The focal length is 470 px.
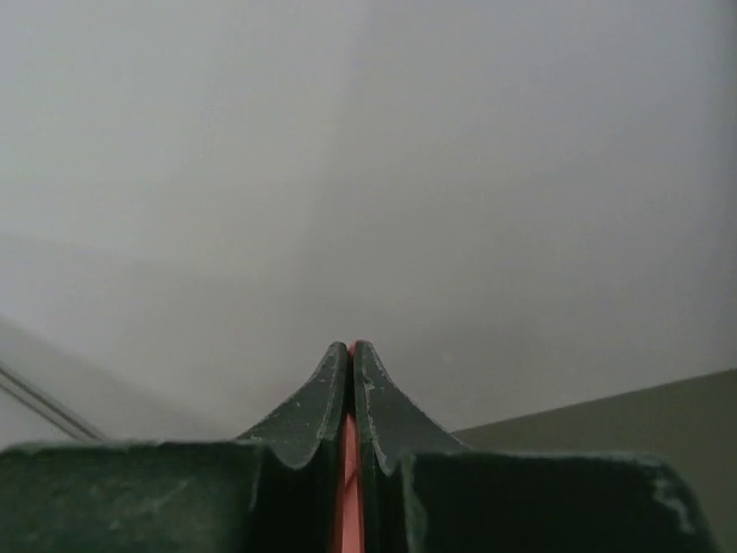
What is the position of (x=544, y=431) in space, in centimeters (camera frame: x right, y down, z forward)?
(27.6, 24.4, 73.7)

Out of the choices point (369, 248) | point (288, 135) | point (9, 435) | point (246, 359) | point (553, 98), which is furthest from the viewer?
point (9, 435)

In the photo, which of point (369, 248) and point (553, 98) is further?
point (369, 248)

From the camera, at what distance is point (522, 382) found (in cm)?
72.8

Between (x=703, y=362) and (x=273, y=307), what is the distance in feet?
2.028

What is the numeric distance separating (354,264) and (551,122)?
0.964ft

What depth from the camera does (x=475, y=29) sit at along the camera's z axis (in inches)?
17.90

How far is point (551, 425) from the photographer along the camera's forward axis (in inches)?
29.16

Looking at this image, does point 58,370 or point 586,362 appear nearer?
point 586,362

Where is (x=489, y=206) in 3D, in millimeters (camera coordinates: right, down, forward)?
(143, -83, 564)

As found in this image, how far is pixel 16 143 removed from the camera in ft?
1.930

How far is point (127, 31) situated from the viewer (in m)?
0.490

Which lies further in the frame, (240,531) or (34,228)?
(34,228)

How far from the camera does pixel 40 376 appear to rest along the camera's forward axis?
2.906 ft

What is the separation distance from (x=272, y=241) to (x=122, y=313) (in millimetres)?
312

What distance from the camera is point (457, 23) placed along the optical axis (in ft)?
1.487

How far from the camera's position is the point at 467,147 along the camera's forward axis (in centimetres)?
52.5

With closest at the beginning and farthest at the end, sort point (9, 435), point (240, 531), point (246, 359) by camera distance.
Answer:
point (240, 531) < point (246, 359) < point (9, 435)

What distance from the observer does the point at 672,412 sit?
0.664 m

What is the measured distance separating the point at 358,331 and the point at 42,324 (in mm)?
550

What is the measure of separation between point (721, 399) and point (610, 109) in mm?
446

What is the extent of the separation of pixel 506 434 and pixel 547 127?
0.497 meters

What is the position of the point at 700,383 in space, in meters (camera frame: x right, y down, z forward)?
(0.478, 0.155, 0.676)
